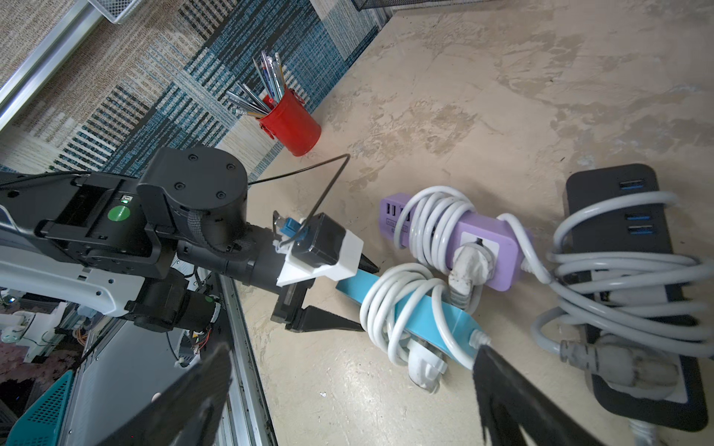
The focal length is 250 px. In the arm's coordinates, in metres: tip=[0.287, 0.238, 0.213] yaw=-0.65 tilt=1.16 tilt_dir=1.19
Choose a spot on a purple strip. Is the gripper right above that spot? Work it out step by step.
Purple strip: pixel (484, 235)
Going straight down, the gripper lands at: (467, 394)
Gap right in the image ≈ 0.055 m
Gap up in the image ≈ 0.106 m
Image right, in the arm's axes = (cos(yaw), sin(yaw)) = (cos(-0.65), sin(-0.65)) = (0.796, -0.605)
Image up, in the arm's axes = (-sin(yaw), cos(yaw)) = (0.605, 0.796)
Move = gap right × image right + gap up × image up = 0.055 × (0.796, -0.605) + 0.106 × (0.605, 0.796) = (0.108, 0.051) m
Goal = tip + move = (0.287, 0.238) + (0.108, 0.051) = (0.395, 0.289) m
Length of the move = √(0.108² + 0.051²) = 0.119 m
Lined up (within 0.02 m)? 0.119 ≥ 0.02, so no
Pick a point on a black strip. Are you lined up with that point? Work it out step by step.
Black strip: pixel (618, 201)
Going straight down, the gripper lands at: (467, 394)
Gap right in the image ≈ 0.141 m
Gap up in the image ≈ 0.099 m
Image right, in the arm's axes = (cos(yaw), sin(yaw)) = (cos(-0.65), sin(-0.65)) = (0.796, -0.605)
Image up, in the arm's axes = (-sin(yaw), cos(yaw)) = (0.605, 0.796)
Move = gap right × image right + gap up × image up = 0.141 × (0.796, -0.605) + 0.099 × (0.605, 0.796) = (0.172, -0.007) m
Goal = tip + move = (0.287, 0.238) + (0.172, -0.007) = (0.459, 0.231) m
Length of the move = √(0.172² + (-0.007)²) = 0.172 m
Lined up (within 0.02 m)? 0.172 ≥ 0.02, so no
